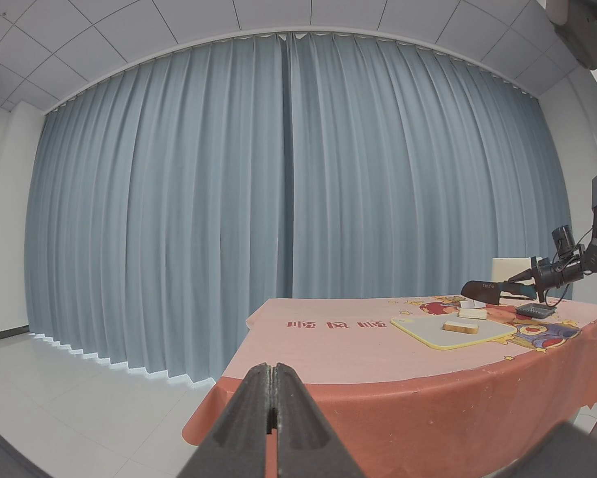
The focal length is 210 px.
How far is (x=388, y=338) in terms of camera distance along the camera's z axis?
1.248 feet

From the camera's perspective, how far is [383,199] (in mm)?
1345

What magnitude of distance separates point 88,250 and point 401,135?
2.544 metres

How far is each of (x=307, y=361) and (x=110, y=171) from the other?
6.306 ft

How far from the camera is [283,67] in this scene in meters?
1.427

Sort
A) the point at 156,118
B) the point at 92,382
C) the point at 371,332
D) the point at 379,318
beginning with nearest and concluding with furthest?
the point at 371,332
the point at 379,318
the point at 92,382
the point at 156,118

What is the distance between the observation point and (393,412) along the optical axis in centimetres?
19.3

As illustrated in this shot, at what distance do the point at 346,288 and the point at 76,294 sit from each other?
85.10 inches

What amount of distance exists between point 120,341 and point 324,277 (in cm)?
161.2

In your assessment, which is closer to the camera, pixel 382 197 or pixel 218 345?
pixel 218 345

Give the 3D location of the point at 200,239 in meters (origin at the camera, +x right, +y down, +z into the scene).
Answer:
(-0.628, -0.002, 1.284)

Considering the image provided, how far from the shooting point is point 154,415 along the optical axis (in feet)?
2.550

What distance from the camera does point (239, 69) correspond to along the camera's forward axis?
54.91 inches

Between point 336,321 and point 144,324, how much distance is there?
1.414 meters

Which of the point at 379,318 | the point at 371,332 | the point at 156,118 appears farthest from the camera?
the point at 156,118

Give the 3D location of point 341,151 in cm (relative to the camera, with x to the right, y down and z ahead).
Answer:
(29.2, -57.0, 135.6)

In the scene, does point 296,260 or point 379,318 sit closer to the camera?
point 379,318

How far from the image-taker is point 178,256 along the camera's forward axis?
125.5cm

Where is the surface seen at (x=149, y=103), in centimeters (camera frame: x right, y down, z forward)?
(-118.8, -117.8, 134.1)

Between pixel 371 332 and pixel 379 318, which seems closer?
pixel 371 332

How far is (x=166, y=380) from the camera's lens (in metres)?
1.149

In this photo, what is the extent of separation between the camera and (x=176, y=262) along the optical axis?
49.21 inches

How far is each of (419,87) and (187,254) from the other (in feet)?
7.189
